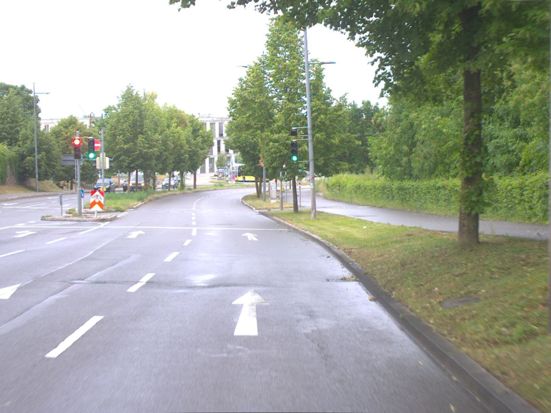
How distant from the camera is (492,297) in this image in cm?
1263

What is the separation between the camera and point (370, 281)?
61.0ft

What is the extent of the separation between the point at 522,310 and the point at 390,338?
132cm

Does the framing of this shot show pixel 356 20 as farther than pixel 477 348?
Yes

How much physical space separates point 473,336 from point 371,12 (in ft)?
27.8

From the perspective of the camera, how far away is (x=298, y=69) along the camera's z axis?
52.5 metres

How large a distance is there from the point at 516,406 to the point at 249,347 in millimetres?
3728

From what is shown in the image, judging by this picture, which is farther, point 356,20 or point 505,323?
point 356,20

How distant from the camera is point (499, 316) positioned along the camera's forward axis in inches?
459

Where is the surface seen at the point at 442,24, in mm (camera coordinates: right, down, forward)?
(2222, -2413, 15754)

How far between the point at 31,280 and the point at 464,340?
837 cm

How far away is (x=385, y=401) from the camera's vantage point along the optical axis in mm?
8585

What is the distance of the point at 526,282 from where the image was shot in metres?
12.7

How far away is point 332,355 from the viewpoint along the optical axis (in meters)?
10.7

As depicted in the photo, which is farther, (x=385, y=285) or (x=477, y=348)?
(x=385, y=285)

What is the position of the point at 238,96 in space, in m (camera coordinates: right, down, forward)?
(-1.74, -5.08, 54.77)

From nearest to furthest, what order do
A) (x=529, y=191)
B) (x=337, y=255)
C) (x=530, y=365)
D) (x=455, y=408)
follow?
1. (x=455, y=408)
2. (x=530, y=365)
3. (x=337, y=255)
4. (x=529, y=191)

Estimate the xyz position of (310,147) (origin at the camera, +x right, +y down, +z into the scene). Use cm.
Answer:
(154, -257, 5137)

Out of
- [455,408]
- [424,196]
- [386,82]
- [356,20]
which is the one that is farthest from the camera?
[424,196]

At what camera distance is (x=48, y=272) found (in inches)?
739

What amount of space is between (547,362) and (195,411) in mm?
2670

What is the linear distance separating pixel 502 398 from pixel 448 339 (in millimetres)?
2991

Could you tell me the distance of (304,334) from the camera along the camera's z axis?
1210 cm
